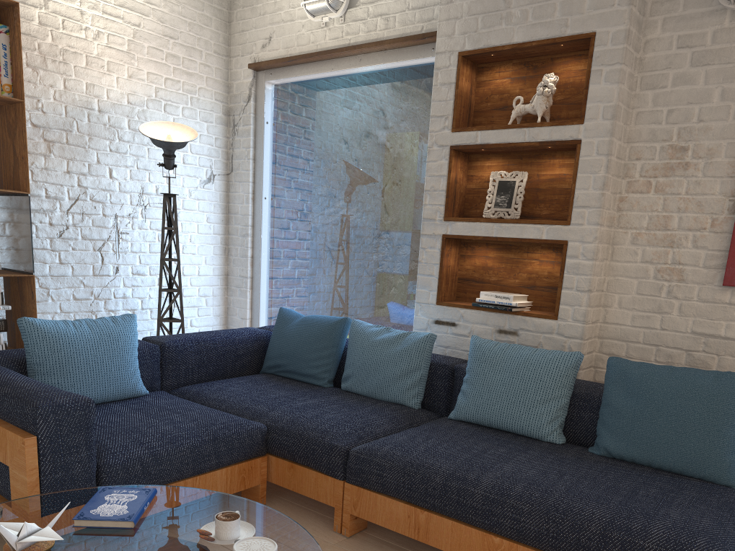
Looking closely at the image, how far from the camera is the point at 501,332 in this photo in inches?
126

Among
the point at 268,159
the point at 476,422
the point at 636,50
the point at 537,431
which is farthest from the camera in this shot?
the point at 268,159

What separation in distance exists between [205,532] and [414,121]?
2.87 metres

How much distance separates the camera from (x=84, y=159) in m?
3.89

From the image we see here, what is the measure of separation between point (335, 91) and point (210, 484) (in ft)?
8.81

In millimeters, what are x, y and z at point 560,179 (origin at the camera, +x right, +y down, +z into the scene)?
(942, -459, 3217)

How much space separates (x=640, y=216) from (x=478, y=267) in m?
0.85

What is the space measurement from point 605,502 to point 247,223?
10.9 feet

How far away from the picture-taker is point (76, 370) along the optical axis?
2.67 metres

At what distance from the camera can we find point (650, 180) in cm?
296

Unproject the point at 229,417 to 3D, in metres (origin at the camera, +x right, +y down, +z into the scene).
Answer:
(-0.60, 0.61, 2.69)

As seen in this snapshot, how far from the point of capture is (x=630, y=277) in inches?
118

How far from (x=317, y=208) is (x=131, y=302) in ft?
4.50

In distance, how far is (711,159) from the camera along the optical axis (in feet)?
9.22

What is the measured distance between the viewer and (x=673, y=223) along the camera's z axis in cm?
289

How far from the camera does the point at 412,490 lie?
7.33ft

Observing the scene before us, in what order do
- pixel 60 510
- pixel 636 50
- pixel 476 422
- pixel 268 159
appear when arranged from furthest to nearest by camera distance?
1. pixel 268 159
2. pixel 636 50
3. pixel 476 422
4. pixel 60 510

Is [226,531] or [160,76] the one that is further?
[160,76]

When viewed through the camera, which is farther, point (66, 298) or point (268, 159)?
point (268, 159)

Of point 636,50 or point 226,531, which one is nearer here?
point 226,531

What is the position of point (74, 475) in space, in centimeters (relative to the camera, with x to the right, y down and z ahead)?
(-97, 66, 200)

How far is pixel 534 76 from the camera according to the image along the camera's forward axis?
331 centimetres

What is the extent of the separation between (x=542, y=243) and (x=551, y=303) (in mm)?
307
